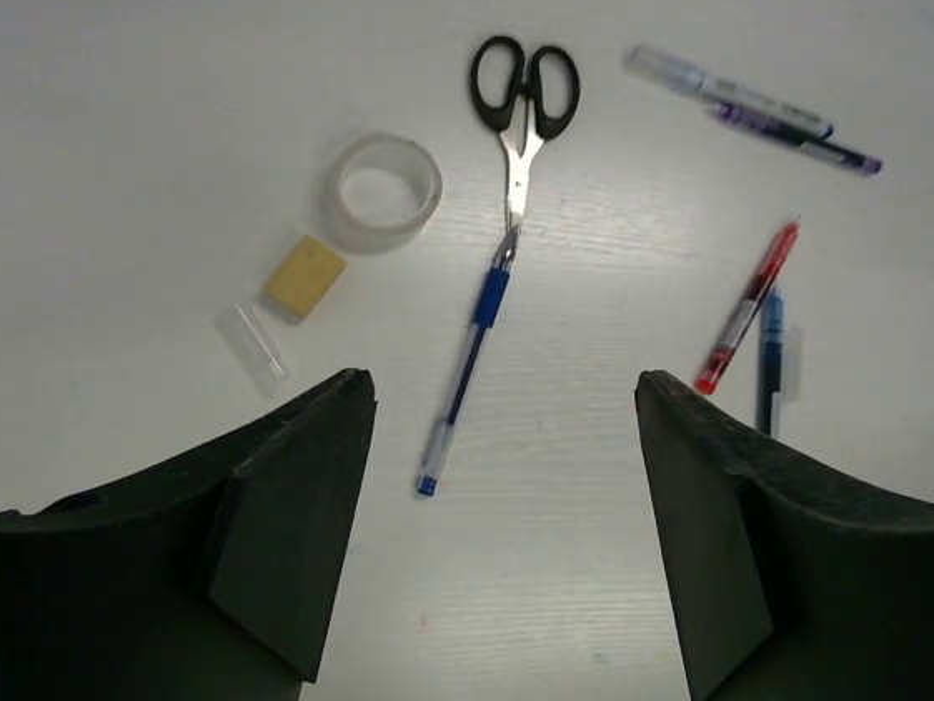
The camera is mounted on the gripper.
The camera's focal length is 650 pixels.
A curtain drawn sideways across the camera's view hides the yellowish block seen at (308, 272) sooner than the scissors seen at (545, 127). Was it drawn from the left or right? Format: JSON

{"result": "left"}

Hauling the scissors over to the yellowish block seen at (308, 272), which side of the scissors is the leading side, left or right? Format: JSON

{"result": "left"}

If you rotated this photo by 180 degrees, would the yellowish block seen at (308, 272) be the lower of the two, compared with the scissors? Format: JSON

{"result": "no"}

